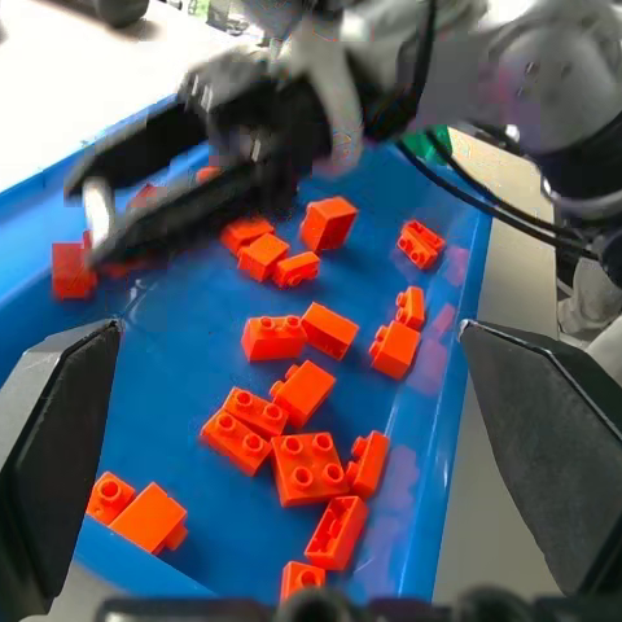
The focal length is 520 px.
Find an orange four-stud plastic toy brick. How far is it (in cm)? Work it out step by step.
Position in the image: (306, 459)
Edges: (303, 435), (315, 501)
Size in pixels = sqrt((315 - 303)**2 + (501 - 435)**2) = 67 px
True size ~ 2.9 cm
Depth = focal length * true size / size in pixels = 520 * 2.9 / 67 = 22.5 cm
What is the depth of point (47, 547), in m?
0.07
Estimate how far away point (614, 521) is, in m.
0.06
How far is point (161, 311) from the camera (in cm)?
28.0
